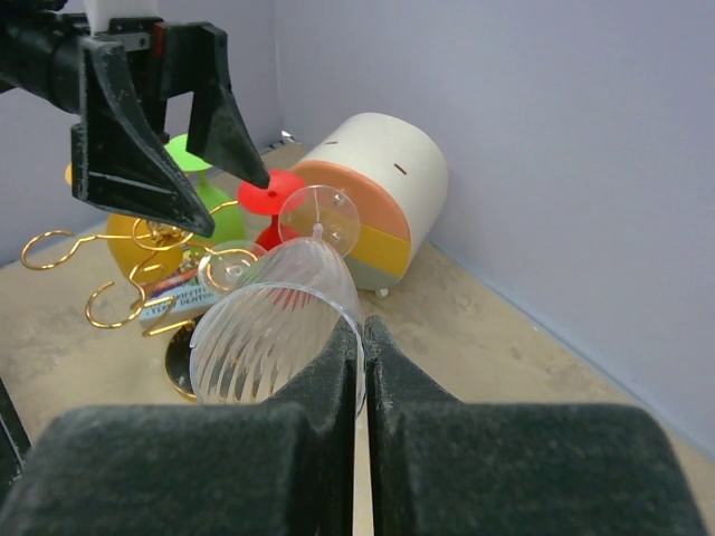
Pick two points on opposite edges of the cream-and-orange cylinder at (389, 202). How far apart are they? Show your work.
True size: about 23.9 cm
Opposite edges: (345, 122), (416, 251)
Apparent size = sqrt((416 - 345)^2 + (251 - 122)^2) = 147 px
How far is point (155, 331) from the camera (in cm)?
70.0
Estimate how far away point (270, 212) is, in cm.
46.7
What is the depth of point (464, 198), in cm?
77.4
